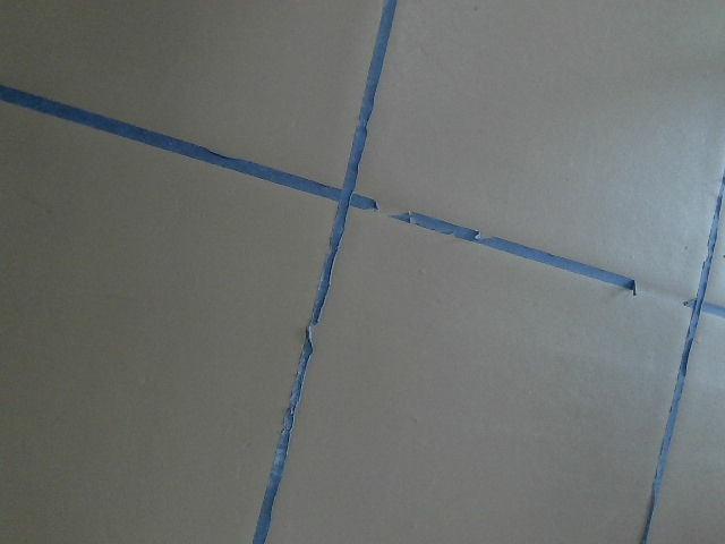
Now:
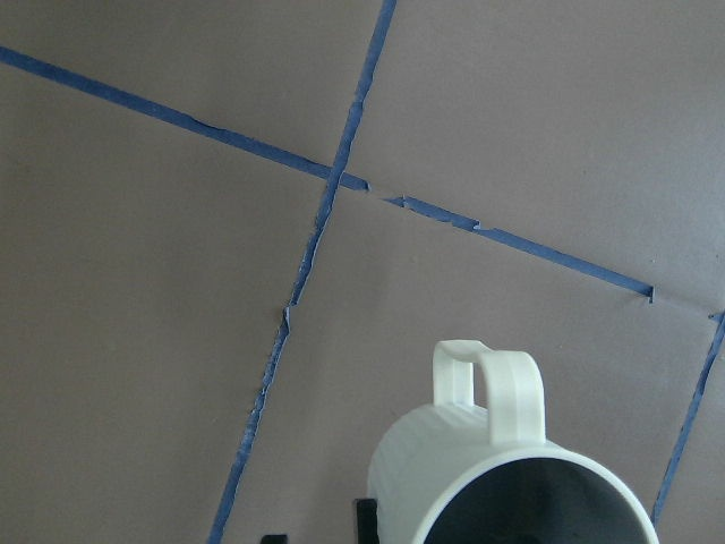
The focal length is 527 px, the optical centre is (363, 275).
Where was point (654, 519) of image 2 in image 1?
[654, 497]
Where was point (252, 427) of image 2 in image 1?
[282, 448]
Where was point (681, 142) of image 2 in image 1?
[646, 147]
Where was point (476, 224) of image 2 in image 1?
[476, 234]
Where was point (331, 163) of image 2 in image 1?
[341, 185]
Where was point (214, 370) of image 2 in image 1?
[243, 394]
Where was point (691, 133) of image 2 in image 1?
[654, 139]
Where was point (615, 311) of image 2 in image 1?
[604, 305]
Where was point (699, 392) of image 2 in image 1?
[682, 374]
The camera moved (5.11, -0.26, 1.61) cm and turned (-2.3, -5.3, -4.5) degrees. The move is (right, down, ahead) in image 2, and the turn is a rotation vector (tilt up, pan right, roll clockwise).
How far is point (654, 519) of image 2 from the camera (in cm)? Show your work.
In image 1: (654, 497)
Lens distortion: small
Without the rotation = (654, 497) rotated by (2.3, 5.3, 4.5) degrees = (697, 509)
Disparity in x = 697 - 654 = 43 px
Pixels from centre = 697 - 363 = 334 px
Depth = (focal length * move right - pixels from centre * move ahead) / disparity = (527 * 5.11 - 334 * 1.61) / 43 = (2692.97 - 537.74) / 43 = 2155.23 / 43 = 50.1 cm
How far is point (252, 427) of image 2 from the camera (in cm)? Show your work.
In image 1: (282, 448)
Lens distortion: small
Without the rotation = (282, 448) rotated by (2.3, 5.3, 4.5) degrees = (320, 418)
Disparity in x = 320 - 252 = 68 px
Pixels from centre = 320 - 363 = -43 px
Depth = (focal length * move right - pixels from centre * move ahead) / disparity = (527 * 5.11 - (-43) * 1.61) / 68 = (2692.97 - (-69.23)) / 68 = 2762.2 / 68 = 40.6 cm
